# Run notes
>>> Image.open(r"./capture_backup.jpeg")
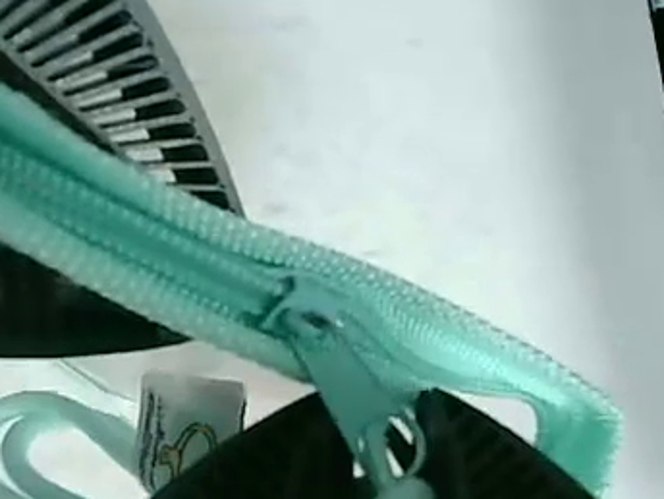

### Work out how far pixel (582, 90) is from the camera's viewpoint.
0.510 m

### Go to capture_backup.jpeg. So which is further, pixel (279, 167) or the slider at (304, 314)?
pixel (279, 167)

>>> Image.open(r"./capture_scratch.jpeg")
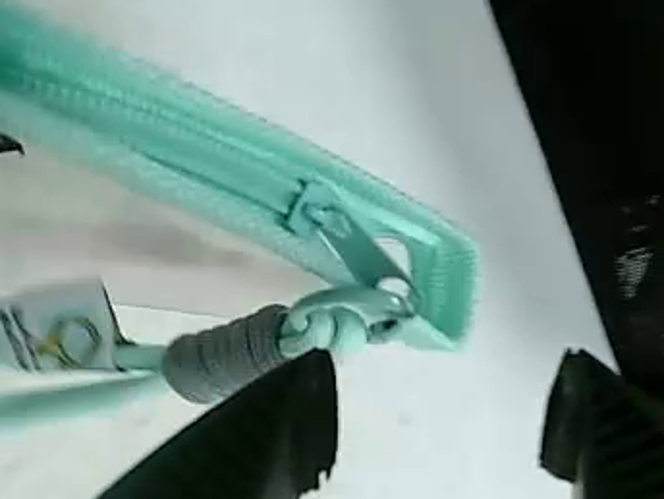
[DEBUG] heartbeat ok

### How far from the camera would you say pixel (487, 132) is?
0.567 m

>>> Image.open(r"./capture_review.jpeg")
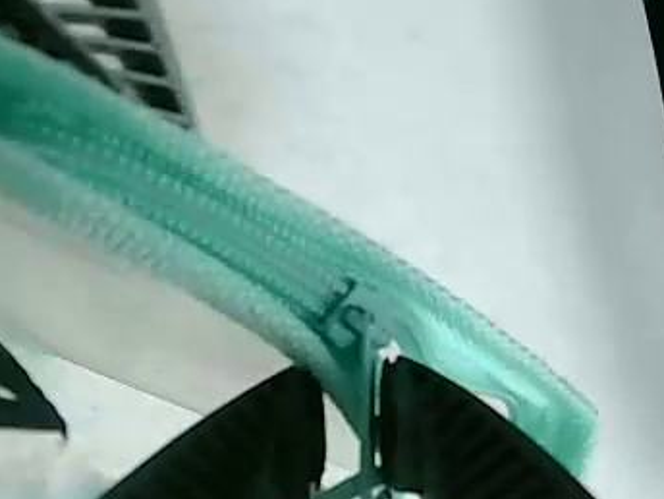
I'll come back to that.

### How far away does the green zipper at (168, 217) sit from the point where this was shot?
0.127 m

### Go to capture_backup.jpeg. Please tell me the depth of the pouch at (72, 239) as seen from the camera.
0.136 m

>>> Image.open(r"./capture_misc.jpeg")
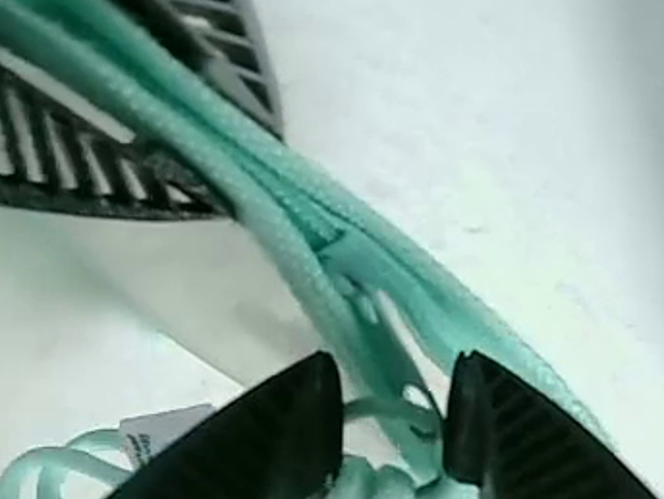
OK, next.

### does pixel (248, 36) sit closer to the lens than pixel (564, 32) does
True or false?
true

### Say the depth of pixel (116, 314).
0.337 m

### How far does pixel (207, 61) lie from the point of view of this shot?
0.138 m

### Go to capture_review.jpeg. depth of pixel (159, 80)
0.135 m

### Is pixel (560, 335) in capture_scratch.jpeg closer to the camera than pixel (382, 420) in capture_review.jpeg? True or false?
false

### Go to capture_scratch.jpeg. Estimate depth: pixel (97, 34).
0.417 m

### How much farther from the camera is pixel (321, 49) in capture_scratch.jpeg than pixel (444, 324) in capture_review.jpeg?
0.360 m

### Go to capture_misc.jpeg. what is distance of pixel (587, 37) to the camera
0.486 m

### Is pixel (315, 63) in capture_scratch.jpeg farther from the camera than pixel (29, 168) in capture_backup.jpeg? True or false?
true

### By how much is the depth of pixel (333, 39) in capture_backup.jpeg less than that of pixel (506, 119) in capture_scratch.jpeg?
0.161 m

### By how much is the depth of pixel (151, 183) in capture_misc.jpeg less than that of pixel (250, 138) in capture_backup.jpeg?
0.258 m

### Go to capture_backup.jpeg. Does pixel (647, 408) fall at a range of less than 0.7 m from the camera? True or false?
true

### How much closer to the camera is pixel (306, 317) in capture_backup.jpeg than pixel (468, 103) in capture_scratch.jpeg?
0.430 m

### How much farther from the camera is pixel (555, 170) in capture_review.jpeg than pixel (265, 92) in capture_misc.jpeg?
0.351 m

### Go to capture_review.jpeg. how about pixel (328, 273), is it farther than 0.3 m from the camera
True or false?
false

